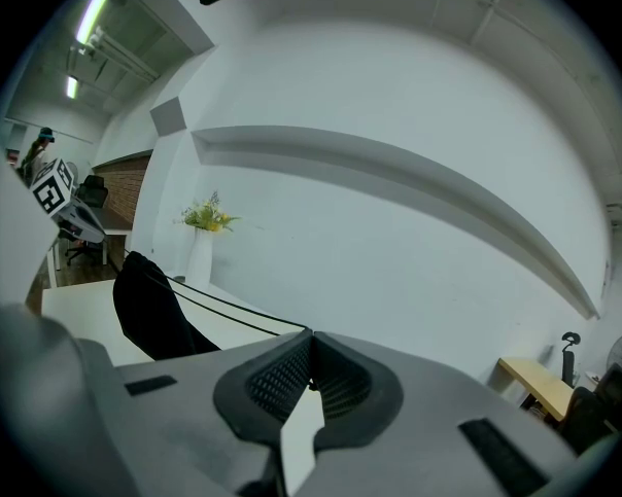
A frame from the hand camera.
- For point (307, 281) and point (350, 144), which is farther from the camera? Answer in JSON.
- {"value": "point (307, 281)"}
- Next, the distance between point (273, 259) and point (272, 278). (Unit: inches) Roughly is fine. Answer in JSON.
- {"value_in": 4}
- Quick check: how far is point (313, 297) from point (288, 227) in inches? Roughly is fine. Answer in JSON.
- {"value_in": 13}
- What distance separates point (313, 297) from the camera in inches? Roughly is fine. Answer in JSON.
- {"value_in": 27}
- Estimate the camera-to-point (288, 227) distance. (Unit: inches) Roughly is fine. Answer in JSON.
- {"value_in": 28}
